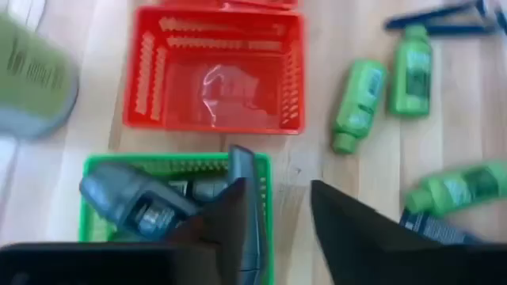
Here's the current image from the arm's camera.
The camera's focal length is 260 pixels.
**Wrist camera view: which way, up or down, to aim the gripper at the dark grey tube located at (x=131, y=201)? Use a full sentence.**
To face the dark grey tube located at (x=131, y=201) head-on, the arm should shift in its camera frame down.

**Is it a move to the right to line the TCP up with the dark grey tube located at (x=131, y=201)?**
No.

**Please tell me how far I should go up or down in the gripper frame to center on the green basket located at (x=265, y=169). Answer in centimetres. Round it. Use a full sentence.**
The up/down offset of the green basket located at (x=265, y=169) from the tool axis, in the tool frame, is 4 cm down.

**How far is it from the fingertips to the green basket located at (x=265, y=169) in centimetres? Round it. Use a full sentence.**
The distance separating the green basket located at (x=265, y=169) from the fingertips is 10 cm.

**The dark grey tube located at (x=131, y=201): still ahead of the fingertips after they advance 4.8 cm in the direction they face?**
Yes.

